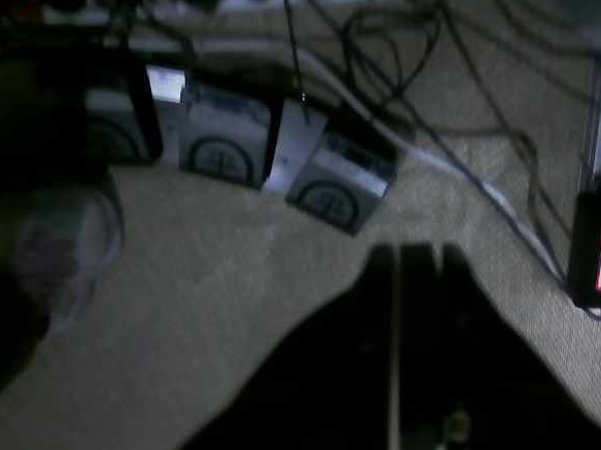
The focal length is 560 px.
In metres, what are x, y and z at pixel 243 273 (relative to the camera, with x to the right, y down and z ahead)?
(-0.069, 0.064, 0.737)

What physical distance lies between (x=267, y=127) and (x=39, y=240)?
0.285 metres

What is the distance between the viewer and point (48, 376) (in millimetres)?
909

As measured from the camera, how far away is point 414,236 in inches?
26.91

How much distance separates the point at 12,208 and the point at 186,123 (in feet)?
0.737

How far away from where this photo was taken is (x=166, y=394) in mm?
873

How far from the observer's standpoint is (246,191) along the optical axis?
68.1 centimetres

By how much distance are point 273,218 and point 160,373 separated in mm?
329

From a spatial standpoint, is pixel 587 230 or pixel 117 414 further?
pixel 117 414

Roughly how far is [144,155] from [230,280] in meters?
0.189

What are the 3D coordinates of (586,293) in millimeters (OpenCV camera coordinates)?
(309, 72, 560)

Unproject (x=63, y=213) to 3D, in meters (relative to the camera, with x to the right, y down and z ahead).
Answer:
(-0.251, -0.009, 0.673)

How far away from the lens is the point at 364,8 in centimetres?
56.7

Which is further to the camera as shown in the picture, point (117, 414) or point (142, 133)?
point (117, 414)

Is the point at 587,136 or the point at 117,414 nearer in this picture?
the point at 587,136

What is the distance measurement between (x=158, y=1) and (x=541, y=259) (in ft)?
1.576

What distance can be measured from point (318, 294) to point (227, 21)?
1.075ft

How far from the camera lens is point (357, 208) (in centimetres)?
62.1

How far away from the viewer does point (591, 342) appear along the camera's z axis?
689 mm

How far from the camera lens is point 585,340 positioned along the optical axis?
2.263 feet

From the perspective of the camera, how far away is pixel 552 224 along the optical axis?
0.608m
